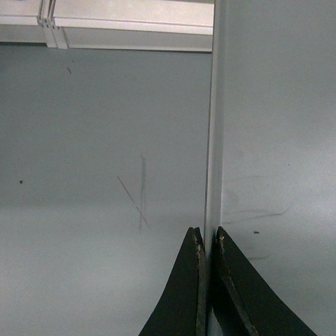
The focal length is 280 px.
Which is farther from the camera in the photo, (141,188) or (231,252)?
(141,188)

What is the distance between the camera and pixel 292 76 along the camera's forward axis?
12.2 cm

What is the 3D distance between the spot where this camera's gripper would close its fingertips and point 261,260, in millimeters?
25

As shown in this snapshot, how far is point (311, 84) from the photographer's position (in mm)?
123

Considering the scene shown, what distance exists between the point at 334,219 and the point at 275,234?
2.4 centimetres

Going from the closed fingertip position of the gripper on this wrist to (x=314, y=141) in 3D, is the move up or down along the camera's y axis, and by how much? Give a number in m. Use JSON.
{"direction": "up", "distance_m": 0.035}

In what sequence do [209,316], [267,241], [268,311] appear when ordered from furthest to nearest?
[267,241], [209,316], [268,311]

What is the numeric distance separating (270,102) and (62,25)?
122.8 centimetres

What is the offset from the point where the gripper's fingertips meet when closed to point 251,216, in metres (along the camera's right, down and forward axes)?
(0.019, -0.006, 0.006)

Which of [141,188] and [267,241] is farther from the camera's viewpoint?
[141,188]

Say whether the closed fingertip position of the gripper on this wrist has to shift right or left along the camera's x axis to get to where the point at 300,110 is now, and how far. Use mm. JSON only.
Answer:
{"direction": "right", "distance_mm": 43}

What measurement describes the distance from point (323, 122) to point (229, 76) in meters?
0.045

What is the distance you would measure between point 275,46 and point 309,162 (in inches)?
2.15

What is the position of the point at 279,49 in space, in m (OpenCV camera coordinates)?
(0.049, -0.053, 0.124)

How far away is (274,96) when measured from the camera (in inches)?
4.63

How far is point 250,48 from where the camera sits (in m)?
0.122

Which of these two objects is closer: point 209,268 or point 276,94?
point 209,268

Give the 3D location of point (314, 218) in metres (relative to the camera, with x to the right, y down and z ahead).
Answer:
(0.056, 0.019, 0.106)

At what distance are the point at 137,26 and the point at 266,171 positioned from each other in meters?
1.188

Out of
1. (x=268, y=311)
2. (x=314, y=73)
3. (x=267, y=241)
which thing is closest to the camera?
(x=268, y=311)

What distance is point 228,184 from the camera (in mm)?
108

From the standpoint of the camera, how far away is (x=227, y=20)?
124 mm

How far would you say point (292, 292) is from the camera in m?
0.099

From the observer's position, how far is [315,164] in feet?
0.365

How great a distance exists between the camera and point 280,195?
0.107 meters

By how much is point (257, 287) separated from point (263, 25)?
11.2 centimetres

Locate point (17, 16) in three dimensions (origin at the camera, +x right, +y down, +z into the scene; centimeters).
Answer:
(-56.7, -57.2, 109.6)
